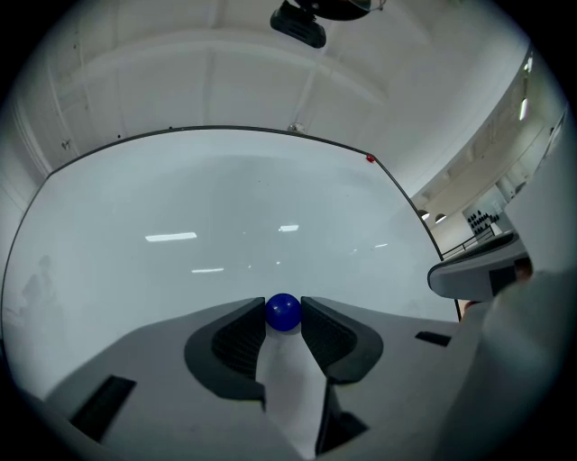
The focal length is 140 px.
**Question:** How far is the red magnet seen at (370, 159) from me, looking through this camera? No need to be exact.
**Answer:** 33 cm

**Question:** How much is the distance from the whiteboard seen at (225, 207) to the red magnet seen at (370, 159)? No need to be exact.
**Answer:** 40 cm

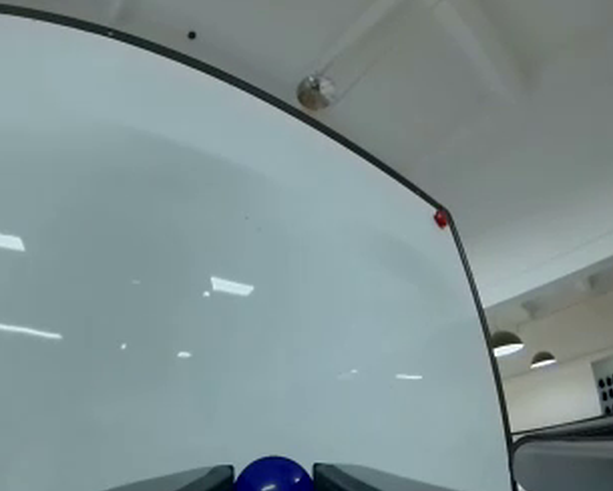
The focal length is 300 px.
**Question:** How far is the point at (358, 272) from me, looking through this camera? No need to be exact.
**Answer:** 28 cm

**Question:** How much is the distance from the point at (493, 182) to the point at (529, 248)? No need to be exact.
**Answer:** 64 cm

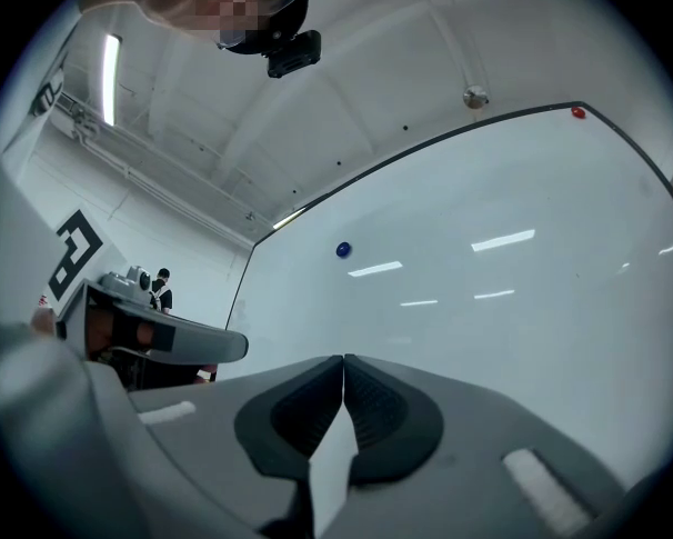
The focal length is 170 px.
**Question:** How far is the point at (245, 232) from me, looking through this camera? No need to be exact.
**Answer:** 298 cm

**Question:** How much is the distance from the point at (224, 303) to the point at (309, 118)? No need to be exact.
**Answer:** 315 cm

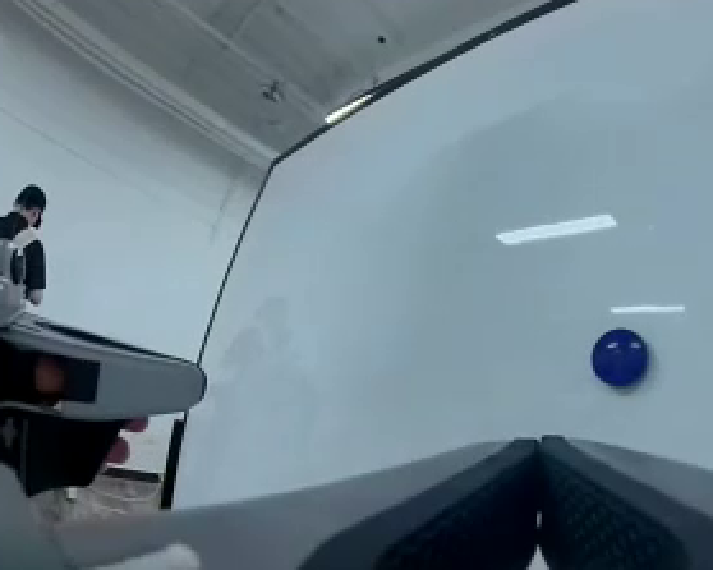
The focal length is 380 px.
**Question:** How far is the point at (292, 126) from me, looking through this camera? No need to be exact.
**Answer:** 324 cm

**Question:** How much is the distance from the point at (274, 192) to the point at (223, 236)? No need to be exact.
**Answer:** 272 cm

